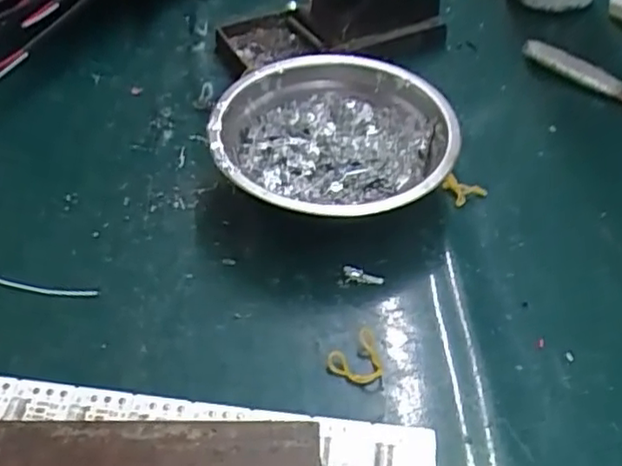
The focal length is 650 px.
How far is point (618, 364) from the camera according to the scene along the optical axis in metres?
0.29

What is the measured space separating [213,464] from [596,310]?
0.19 metres

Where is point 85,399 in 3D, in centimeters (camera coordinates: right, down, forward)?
(-9.7, 7.2, 28.0)

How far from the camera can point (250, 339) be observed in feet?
0.99

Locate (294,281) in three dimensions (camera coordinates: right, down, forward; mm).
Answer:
(-8, 24, 323)

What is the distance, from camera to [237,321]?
0.31 metres

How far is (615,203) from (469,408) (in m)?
0.15

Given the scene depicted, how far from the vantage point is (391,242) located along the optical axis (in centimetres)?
33.9

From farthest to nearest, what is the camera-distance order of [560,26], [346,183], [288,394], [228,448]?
1. [560,26]
2. [346,183]
3. [288,394]
4. [228,448]

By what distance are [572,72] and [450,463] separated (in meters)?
0.28

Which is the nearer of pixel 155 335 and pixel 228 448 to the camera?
pixel 228 448

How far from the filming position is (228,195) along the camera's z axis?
0.35 meters

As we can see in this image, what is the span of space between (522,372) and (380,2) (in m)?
0.25

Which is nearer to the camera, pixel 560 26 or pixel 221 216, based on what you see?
pixel 221 216

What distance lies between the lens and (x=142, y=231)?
348 mm

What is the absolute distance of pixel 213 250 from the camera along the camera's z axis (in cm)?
33.5

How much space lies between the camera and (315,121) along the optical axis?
385 mm

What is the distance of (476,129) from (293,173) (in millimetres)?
119

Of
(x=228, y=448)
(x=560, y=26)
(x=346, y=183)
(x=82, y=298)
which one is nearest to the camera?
(x=228, y=448)

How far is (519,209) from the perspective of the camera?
35.4cm

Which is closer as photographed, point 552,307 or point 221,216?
point 552,307

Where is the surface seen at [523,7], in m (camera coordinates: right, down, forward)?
(0.156, -0.165, 0.477)

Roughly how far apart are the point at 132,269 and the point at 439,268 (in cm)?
15.5
